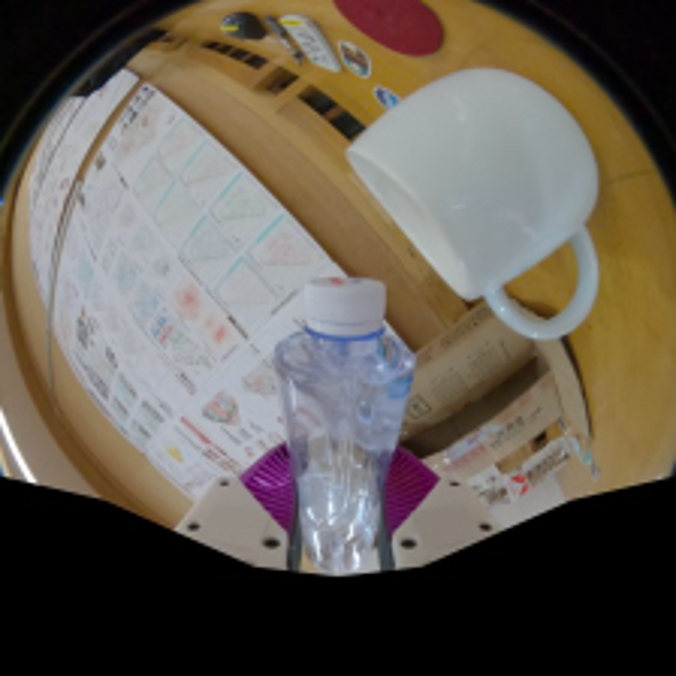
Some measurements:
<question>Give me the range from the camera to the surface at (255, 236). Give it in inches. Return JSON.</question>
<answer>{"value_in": 17.3}</answer>
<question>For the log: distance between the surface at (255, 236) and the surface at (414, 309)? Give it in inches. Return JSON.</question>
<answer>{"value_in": 12.9}</answer>
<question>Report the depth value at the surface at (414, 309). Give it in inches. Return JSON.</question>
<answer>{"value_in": 19.2}</answer>
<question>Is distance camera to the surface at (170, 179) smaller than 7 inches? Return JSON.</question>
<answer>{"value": false}</answer>
